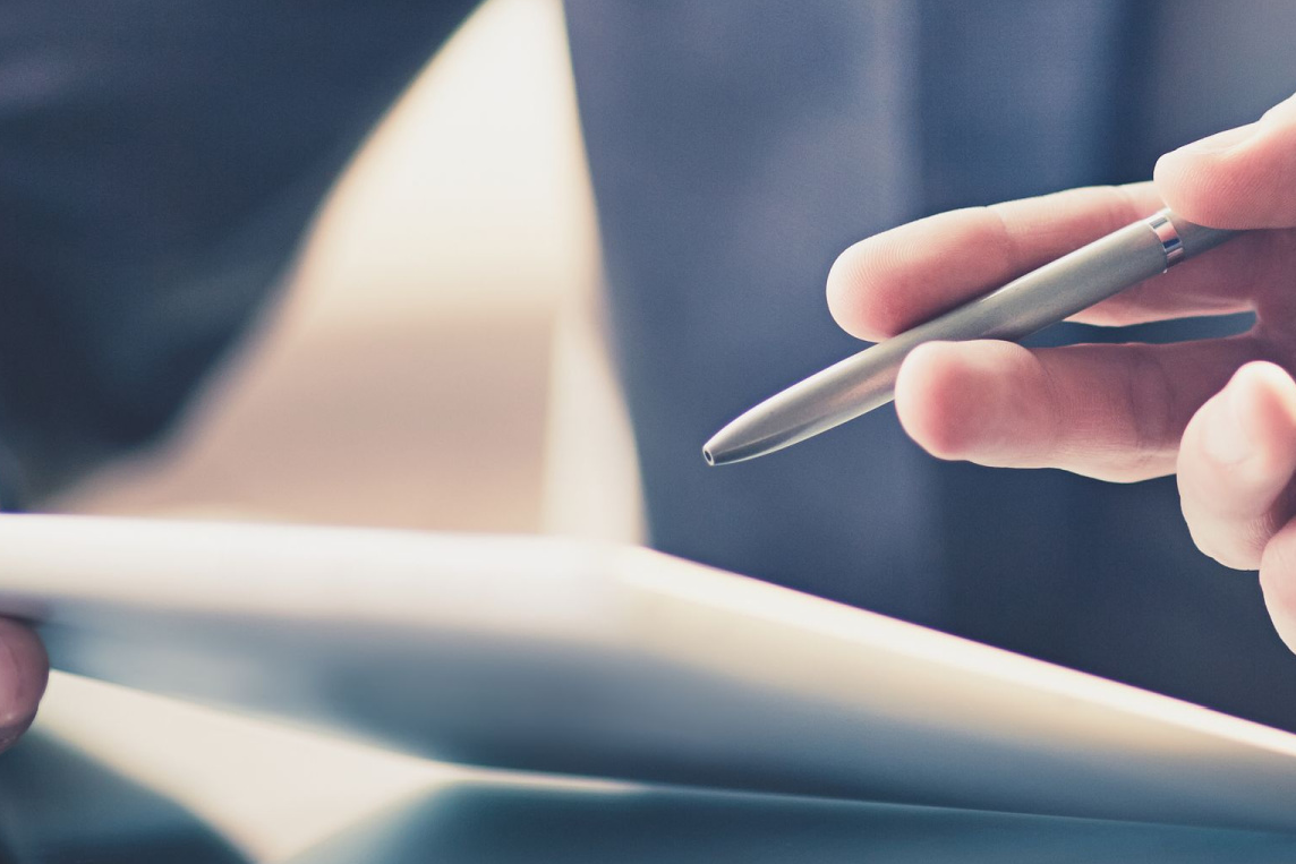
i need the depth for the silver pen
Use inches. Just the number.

12.3

